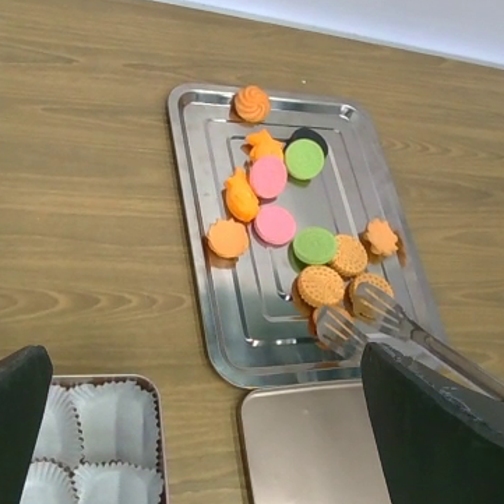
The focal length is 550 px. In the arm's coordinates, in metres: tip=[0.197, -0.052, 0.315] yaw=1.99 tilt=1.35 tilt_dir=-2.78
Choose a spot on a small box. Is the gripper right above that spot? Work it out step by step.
Small box: pixel (88, 497)
Where the gripper would land: (104, 483)
Gap right in the image ~ -0.010 m
Gap up in the image ~ -0.010 m
Image right, in the arm's axes = (cos(yaw), sin(yaw)) = (cos(1.99), sin(1.99)) = (-0.407, 0.913)
Image up, in the arm's axes = (-sin(yaw), cos(yaw)) = (-0.913, -0.407)
Move = gap right * image right + gap up * image up = -0.010 * (-0.407, 0.913) + (-0.010) * (-0.913, -0.407) = (0.013, -0.005) m
New position = tip + move = (0.197, -0.052) + (0.013, -0.005) = (0.210, -0.057) m
Length of the move = sqrt(0.013**2 + (-0.005)**2) = 0.014 m
Lined up (within 0.02 m)? 0.014 < 0.02, so yes
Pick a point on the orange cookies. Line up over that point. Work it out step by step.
Orange cookies: pixel (324, 289)
Where the gripper would land: (104, 483)
Gap right in the image ~ 0.196 m
Gap up in the image ~ 0.186 m
Image right, in the arm's axes = (cos(yaw), sin(yaw)) = (cos(1.99), sin(1.99)) = (-0.407, 0.913)
Image up, in the arm's axes = (-sin(yaw), cos(yaw)) = (-0.913, -0.407)
Move = gap right * image right + gap up * image up = 0.196 * (-0.407, 0.913) + 0.186 * (-0.913, -0.407) = (-0.250, 0.103) m
New position = tip + move = (0.197, -0.052) + (-0.250, 0.103) = (-0.053, 0.051) m
Length of the move = sqrt((-0.250)**2 + 0.103**2) = 0.270 m
Lined up to begin with (within 0.02 m)? 0.270 >= 0.02, so no
